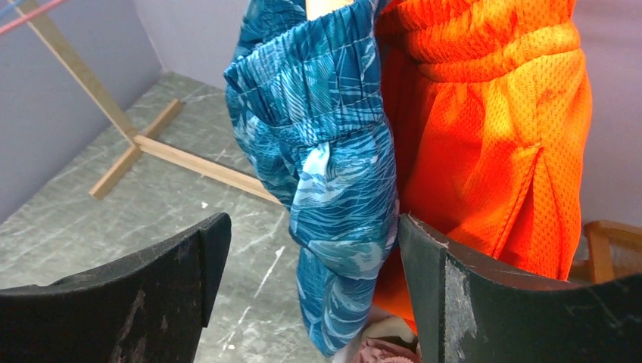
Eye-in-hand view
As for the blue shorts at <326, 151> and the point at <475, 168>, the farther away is the point at <475, 168>.
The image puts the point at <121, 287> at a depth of 7.1 cm.
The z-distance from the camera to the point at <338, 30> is 10.9 cm.
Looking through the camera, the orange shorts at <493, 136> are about 12.6 cm away.
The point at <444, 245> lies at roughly 9.8 cm from the camera.
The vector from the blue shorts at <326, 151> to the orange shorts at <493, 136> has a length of 6.5 cm.
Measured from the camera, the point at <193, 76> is 81.5 cm away.
